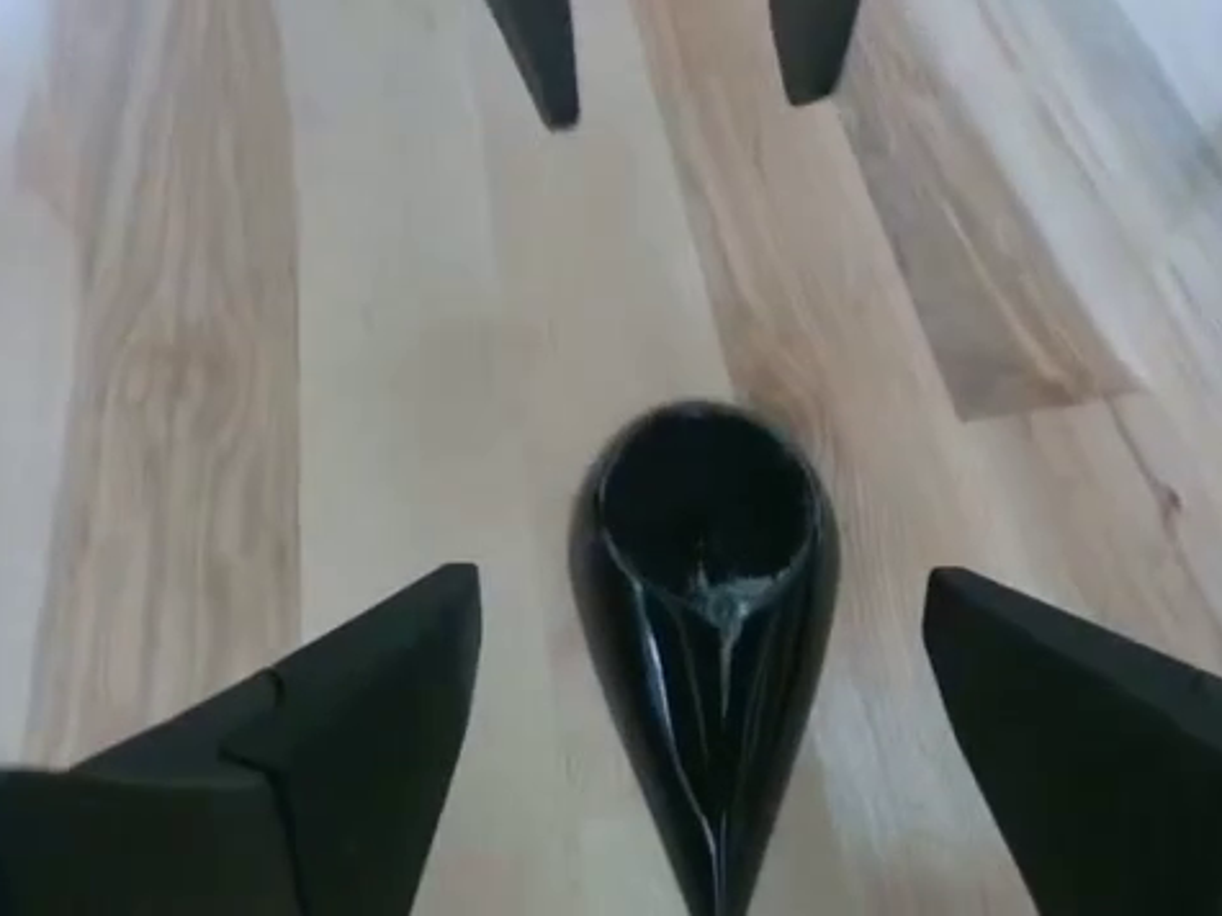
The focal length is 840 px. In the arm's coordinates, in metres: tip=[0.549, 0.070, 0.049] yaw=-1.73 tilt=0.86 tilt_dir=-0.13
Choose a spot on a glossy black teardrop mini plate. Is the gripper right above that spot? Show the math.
Glossy black teardrop mini plate: at (703, 595)
Going straight down, the gripper lands at: (700, 643)
Gap right in the picture: about 0.001 m
Gap up in the picture: about 0.007 m
Picture right, in the arm's axes = (cos(yaw), sin(yaw)) = (cos(-1.73), sin(-1.73)) = (-0.159, -0.987)
Picture up, in the arm's axes = (-sin(yaw), cos(yaw)) = (0.987, -0.159)
Move = gap right * picture right + gap up * picture up = 0.001 * (-0.159, -0.987) + 0.007 * (0.987, -0.159) = (0.007, -0.002) m
New position = tip + move = (0.549, 0.070) + (0.007, -0.002) = (0.556, 0.068) m
Length of the move = sqrt(0.007^2 + (-0.002)^2) = 0.007 m
Lined up (within 0.02 m)? 0.007 < 0.02, so yes
